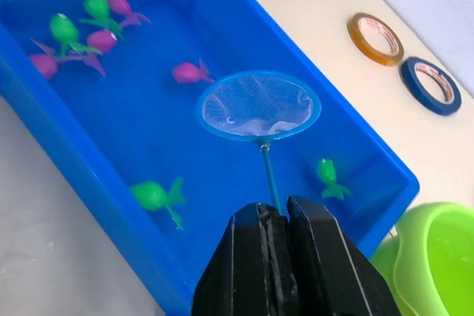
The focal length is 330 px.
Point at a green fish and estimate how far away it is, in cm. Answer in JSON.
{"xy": [328, 176], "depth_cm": 28.7}
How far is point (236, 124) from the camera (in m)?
0.20
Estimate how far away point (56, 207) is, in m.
0.21
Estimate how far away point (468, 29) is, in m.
0.54
